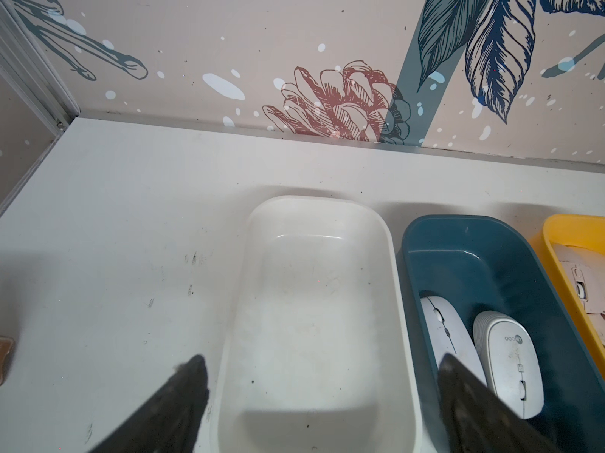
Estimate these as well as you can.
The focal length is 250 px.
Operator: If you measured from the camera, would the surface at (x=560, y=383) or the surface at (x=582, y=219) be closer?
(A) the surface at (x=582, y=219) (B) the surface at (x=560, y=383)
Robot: B
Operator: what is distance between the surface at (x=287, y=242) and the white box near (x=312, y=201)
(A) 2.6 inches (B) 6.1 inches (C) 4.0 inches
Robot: A
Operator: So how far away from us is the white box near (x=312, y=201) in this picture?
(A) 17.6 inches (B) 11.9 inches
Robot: B
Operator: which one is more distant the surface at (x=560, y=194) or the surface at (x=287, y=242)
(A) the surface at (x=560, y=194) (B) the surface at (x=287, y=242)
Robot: A
